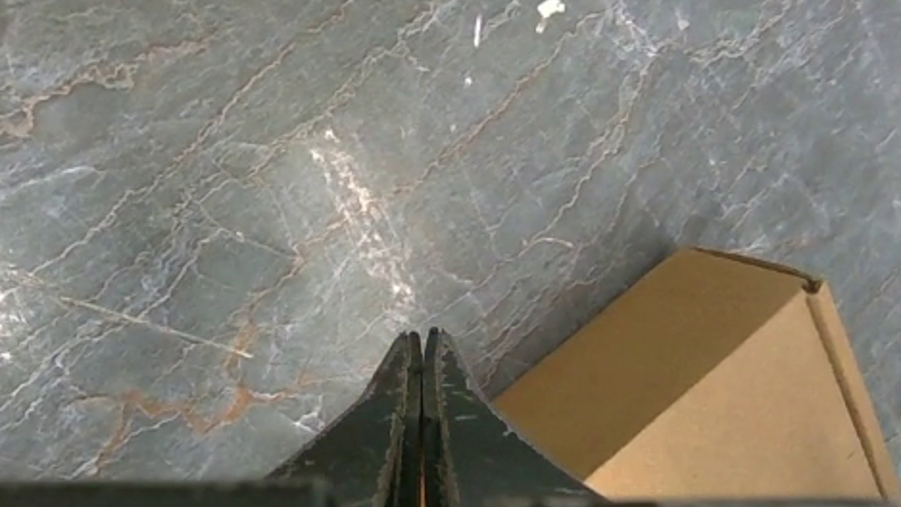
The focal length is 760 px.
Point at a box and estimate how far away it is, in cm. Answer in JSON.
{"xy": [713, 385], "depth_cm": 18.3}
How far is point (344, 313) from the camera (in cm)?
19.8
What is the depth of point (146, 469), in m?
0.184
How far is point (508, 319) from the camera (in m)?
0.218
